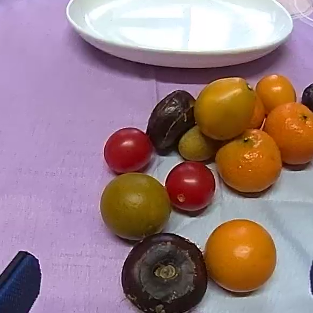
* **the dark mangosteen @ <164, 274> distance from viewpoint:** 15.3 centimeters
* **nearest to cam (pixel <139, 305>|pixel <92, 2>):** pixel <139, 305>
* **camera range gap the empty white plate @ <179, 18> over pixel <169, 183>:** 18.2 centimeters
